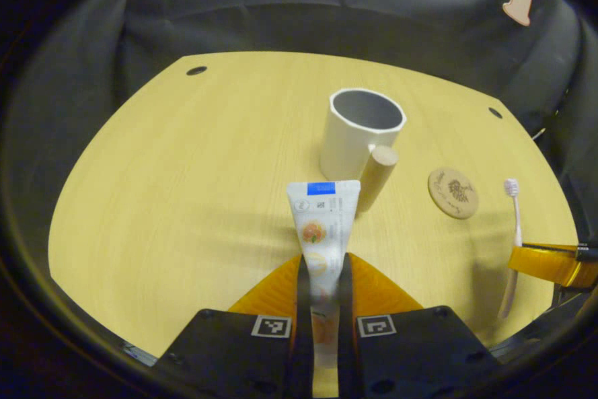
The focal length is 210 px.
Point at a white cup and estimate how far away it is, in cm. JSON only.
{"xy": [368, 129], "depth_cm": 18.8}
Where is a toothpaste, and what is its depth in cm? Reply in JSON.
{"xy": [323, 201], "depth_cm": 12.7}
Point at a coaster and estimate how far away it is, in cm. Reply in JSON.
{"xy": [451, 190], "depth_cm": 27.5}
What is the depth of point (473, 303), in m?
0.167
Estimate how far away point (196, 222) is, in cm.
20.4
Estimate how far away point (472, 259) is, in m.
0.208
